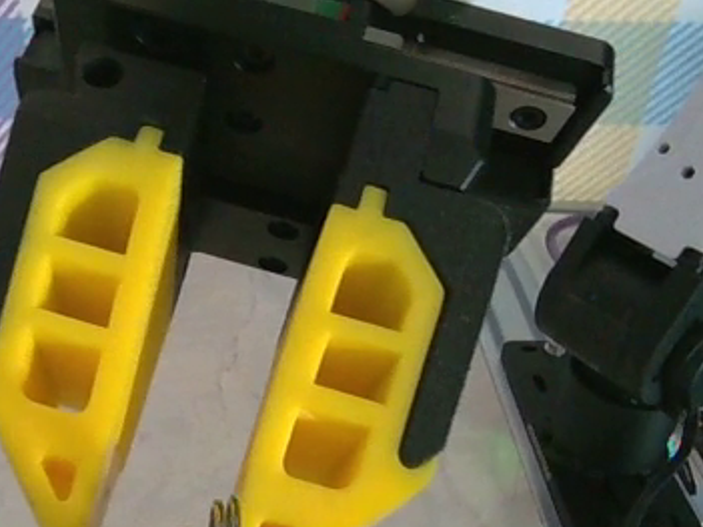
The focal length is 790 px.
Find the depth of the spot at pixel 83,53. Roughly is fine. About 12 cm.
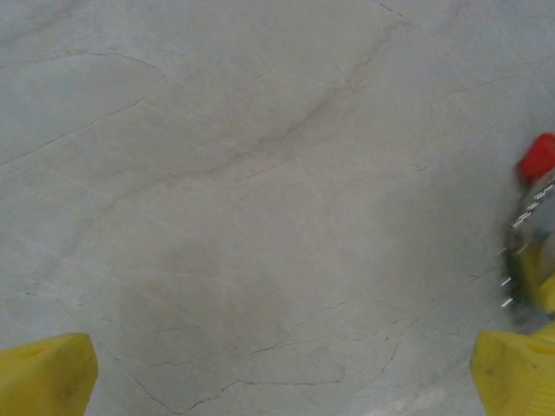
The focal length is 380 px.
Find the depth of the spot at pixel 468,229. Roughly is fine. About 25 cm.
